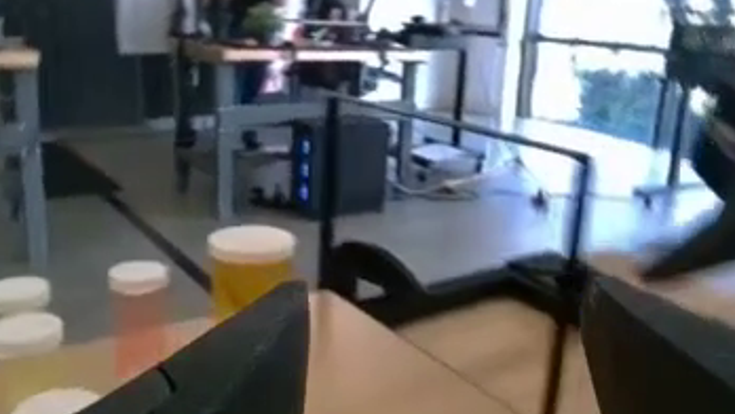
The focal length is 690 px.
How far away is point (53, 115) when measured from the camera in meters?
4.213

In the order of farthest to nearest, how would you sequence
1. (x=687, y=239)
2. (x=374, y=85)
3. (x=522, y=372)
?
(x=374, y=85) > (x=522, y=372) > (x=687, y=239)

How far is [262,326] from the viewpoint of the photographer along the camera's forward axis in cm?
8.7

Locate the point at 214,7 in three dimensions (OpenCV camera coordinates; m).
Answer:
(-0.851, -1.111, 3.793)

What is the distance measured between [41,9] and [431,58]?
2.327 m

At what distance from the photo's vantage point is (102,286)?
2671mm

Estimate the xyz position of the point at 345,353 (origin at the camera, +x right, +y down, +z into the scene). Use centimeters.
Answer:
(-1.2, 8.3, 38.9)

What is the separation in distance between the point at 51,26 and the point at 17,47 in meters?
1.573

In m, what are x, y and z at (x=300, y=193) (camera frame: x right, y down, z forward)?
(-0.354, -0.075, 3.674)

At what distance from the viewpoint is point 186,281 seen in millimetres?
2747

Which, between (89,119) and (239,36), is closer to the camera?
(239,36)

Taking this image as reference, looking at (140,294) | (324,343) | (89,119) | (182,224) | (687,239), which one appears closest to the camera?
(687,239)

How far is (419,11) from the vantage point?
4.092m

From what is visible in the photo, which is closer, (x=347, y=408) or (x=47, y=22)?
(x=347, y=408)

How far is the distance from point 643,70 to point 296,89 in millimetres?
2045

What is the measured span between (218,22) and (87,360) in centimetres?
365.3

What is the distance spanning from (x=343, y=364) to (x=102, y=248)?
9.638 ft

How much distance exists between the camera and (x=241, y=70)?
3626mm

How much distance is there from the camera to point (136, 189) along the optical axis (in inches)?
157.59

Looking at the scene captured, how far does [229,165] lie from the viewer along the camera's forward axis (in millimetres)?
3523

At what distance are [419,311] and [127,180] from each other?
395.0cm

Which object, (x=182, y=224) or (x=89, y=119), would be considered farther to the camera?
(x=89, y=119)

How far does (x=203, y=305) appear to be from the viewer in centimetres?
255.1
